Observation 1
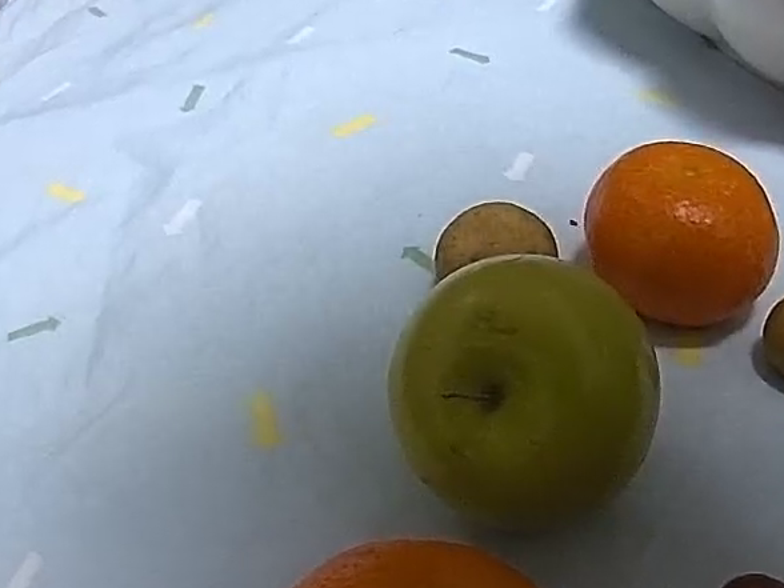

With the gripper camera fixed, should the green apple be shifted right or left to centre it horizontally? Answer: Left.
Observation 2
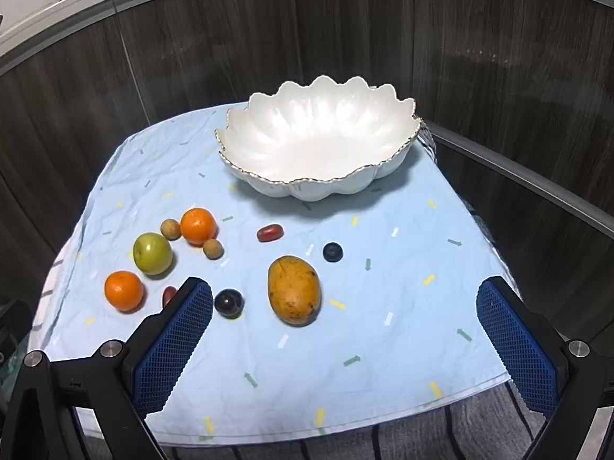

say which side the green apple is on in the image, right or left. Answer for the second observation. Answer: Left.
